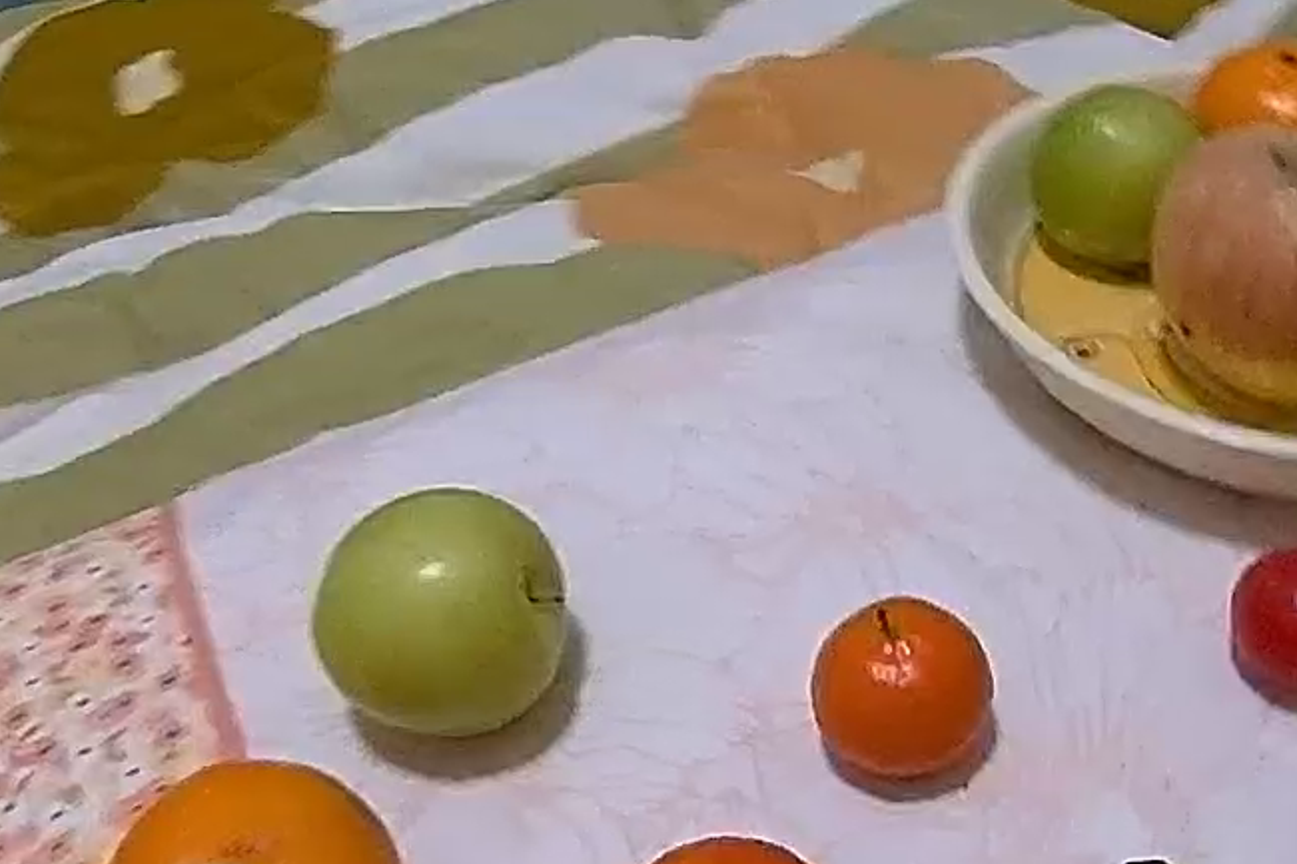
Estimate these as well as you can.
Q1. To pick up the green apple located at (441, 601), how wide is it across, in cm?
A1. 5.5 centimetres

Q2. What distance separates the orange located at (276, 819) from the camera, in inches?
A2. 10.7 inches

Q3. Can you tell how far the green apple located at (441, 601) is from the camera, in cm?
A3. 30.9 centimetres

